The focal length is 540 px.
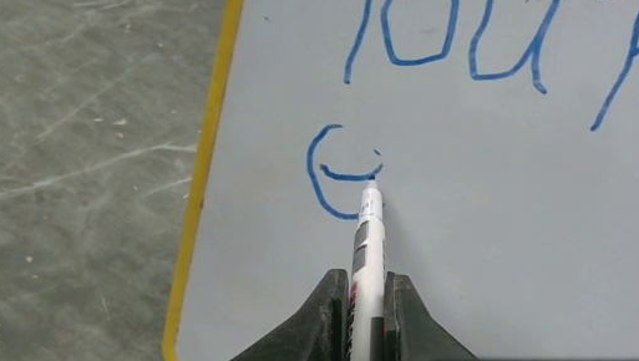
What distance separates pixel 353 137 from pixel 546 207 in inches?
3.32

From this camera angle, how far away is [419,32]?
0.20m

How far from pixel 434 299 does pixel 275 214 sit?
0.08 meters

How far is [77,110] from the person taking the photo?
36.9 cm

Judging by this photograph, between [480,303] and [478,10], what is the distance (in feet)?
0.40

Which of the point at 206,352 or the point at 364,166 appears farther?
the point at 206,352

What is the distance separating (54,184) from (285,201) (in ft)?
0.58

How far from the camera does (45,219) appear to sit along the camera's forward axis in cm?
32.8

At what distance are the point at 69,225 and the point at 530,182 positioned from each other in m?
0.26

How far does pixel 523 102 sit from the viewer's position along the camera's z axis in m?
0.20

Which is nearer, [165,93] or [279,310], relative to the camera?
[279,310]

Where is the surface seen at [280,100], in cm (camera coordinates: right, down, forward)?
(-1.4, -3.1, 21.9)

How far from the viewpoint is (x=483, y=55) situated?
20.0 cm

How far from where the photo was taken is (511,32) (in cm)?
19.6

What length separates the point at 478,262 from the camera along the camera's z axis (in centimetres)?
22.5

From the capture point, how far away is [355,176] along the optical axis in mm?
223

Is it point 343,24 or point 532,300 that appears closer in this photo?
point 343,24

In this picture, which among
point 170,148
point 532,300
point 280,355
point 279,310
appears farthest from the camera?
point 170,148

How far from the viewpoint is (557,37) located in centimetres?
19.3

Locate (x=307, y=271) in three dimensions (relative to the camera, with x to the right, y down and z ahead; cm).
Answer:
(-0.5, 4.1, 24.1)

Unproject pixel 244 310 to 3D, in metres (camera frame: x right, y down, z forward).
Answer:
(-0.034, 0.060, 0.252)

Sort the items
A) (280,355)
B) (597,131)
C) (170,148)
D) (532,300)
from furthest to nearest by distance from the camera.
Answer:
(170,148), (532,300), (597,131), (280,355)
